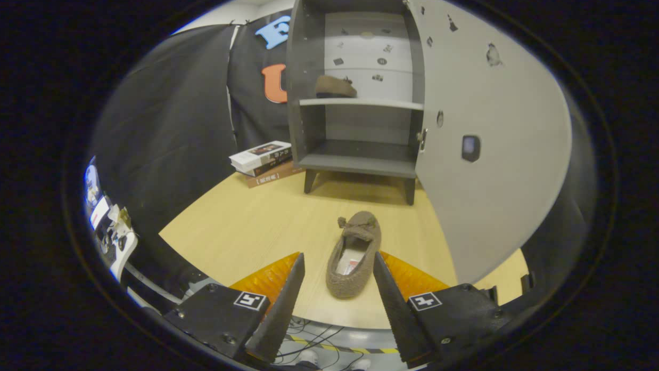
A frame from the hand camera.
Prompt: Distance of the point at (207, 211) from camera < 29 centimetres? (yes/no)
Response: no

Prompt: camera to the point at (214, 164) distance pls
Answer in a sentence.
Response: The camera is 92.7 centimetres from the point at (214, 164).

Prompt: Check whether the distance from the camera to the point at (213, 120) is below 50 centimetres. (yes/no)
Response: no

Prompt: Camera-to-point at (368, 75) range? Tell me briefly.
Response: 53.9 centimetres from the camera.

Prompt: Order the point at (436, 130) and the point at (349, 215) by distance to the camera: which is closest? Answer in a sentence.
Response: Pretty sure it's the point at (436, 130).

Prompt: How far does the point at (250, 260) lie from the point of view of this shot? Tell me briefly.
Response: Maybe 33.2 centimetres.

Prompt: what is distance between the point at (250, 260) and the point at (349, 215)
Tell me briefly.
Response: Best guess: 29.2 centimetres.

